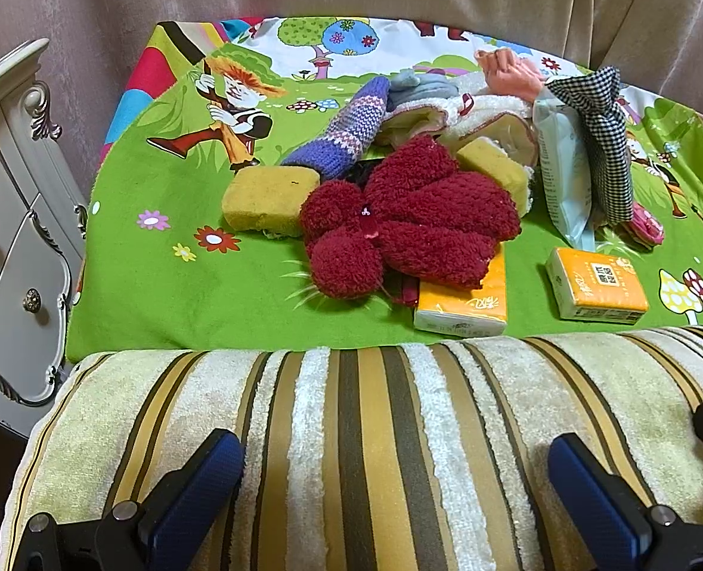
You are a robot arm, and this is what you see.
The depth gap between the spot at pixel (x=318, y=509) and the farther spot at pixel (x=496, y=182) is 137 mm.
The straight-line distance between the spot at pixel (x=297, y=84) and the spot at pixel (x=318, y=509) is 533 mm.
Between the spot at pixel (x=273, y=566) and the spot at pixel (x=297, y=84), the more distant from the lens is the spot at pixel (x=297, y=84).
